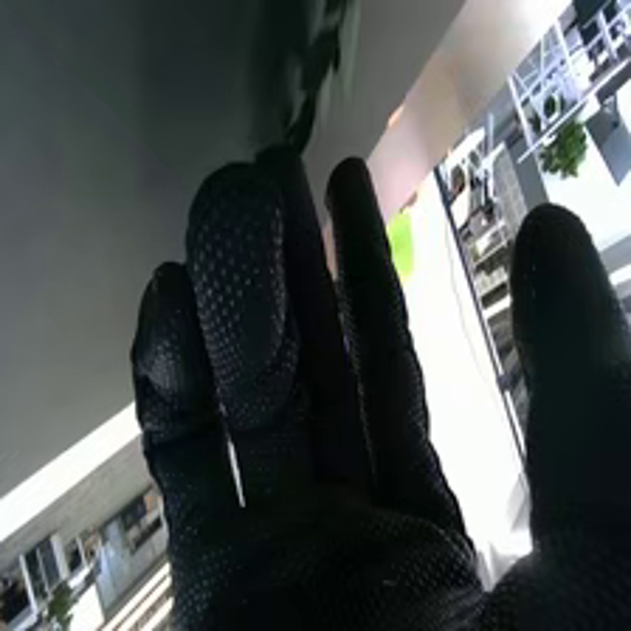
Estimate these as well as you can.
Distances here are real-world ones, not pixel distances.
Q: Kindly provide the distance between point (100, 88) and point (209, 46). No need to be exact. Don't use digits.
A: three centimetres
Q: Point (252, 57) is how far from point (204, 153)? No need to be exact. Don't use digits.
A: three centimetres
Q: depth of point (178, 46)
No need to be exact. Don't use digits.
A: nine centimetres
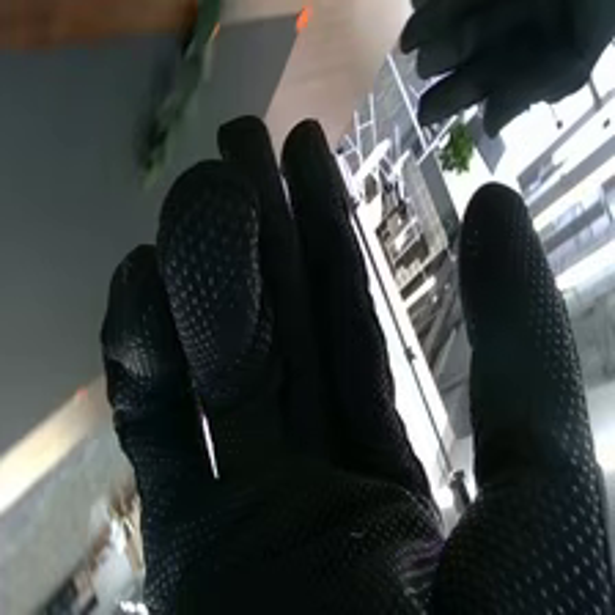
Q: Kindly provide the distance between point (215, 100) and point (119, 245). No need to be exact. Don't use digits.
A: nine centimetres
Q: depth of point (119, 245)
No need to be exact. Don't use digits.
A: twenty-three centimetres
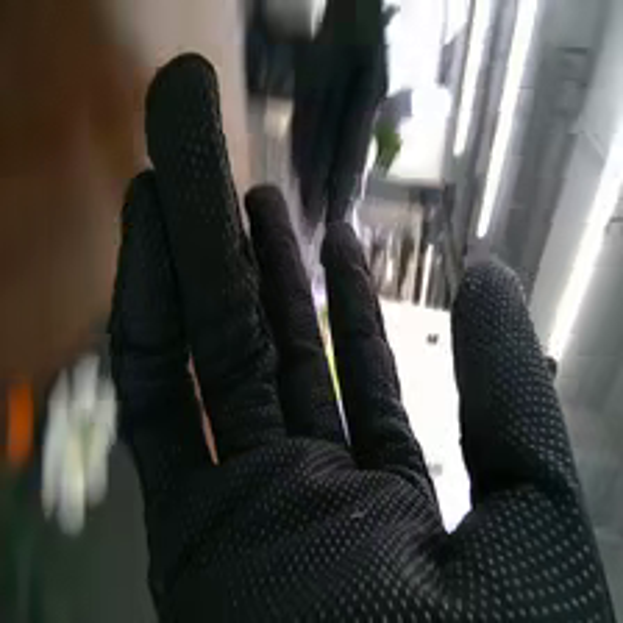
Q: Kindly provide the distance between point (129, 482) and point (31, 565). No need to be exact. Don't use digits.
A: seven centimetres
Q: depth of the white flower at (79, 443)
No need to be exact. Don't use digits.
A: twenty-one centimetres
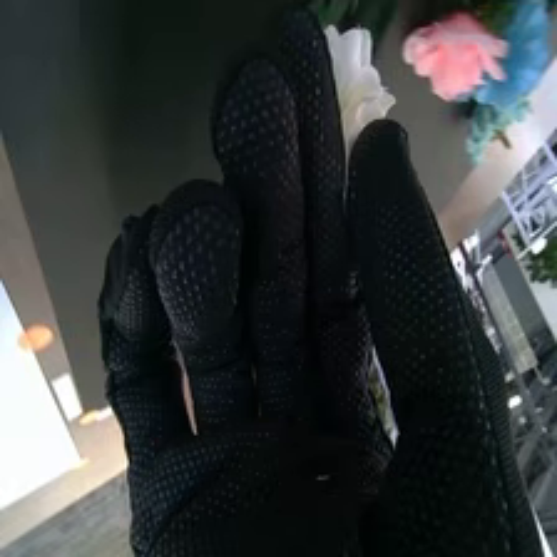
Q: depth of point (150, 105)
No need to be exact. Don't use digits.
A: eleven centimetres
